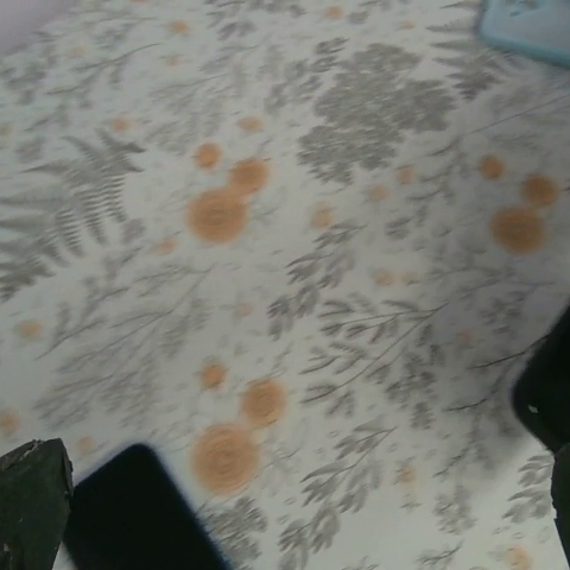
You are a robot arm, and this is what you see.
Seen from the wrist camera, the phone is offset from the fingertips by 100 mm left.
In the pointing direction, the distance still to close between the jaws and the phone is 137 mm.
